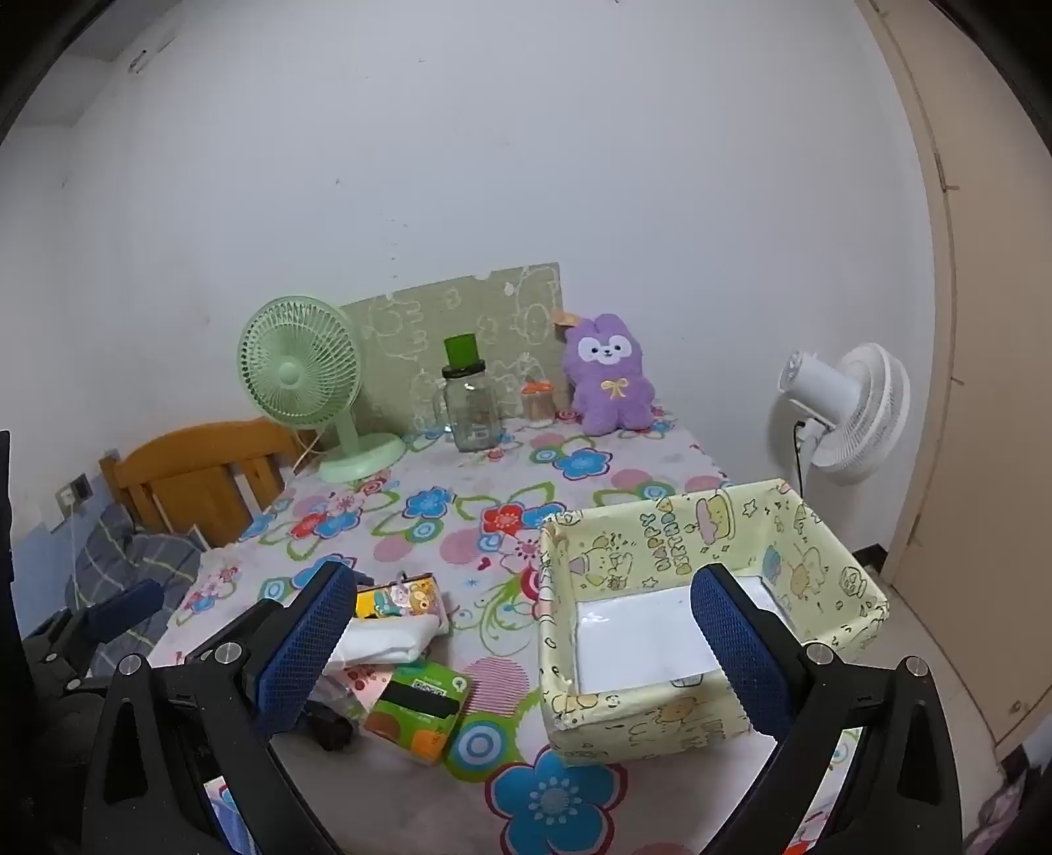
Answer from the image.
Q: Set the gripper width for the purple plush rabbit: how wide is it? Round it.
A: 12 cm
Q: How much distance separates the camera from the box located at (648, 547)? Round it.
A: 29 cm
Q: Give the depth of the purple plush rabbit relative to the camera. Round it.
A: 64 cm
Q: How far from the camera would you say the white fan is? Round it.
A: 55 cm
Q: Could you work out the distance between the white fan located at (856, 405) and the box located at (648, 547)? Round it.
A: 60 cm
